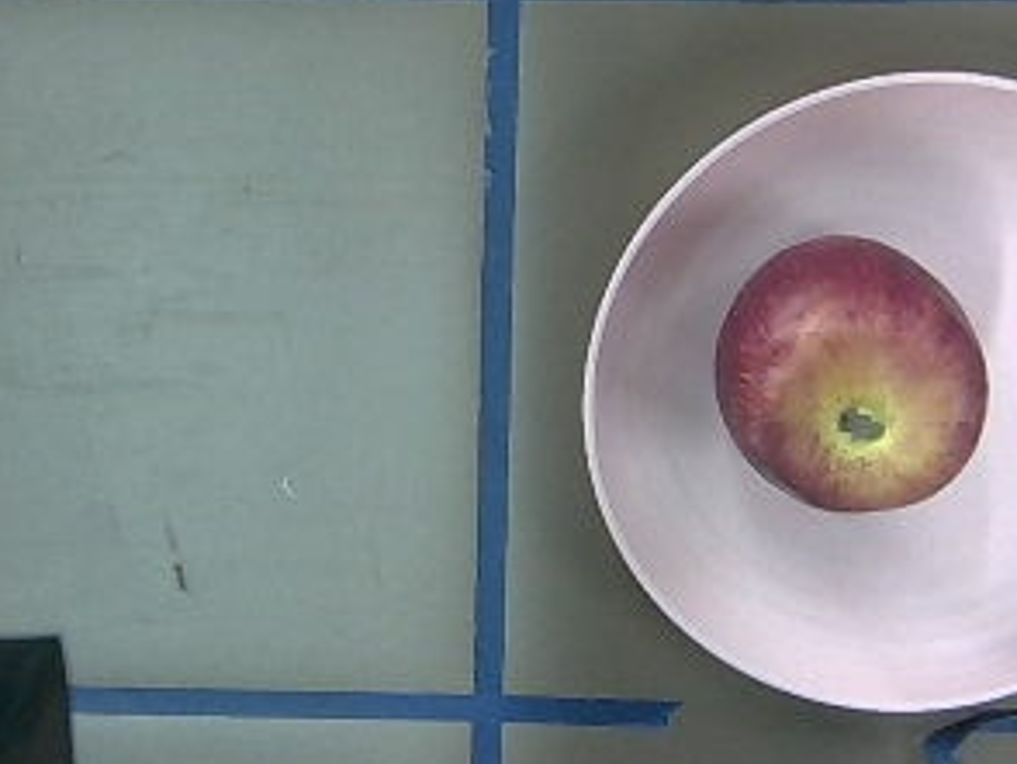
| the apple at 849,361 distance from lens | 43.1 cm. |
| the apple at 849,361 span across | 7.1 cm. |
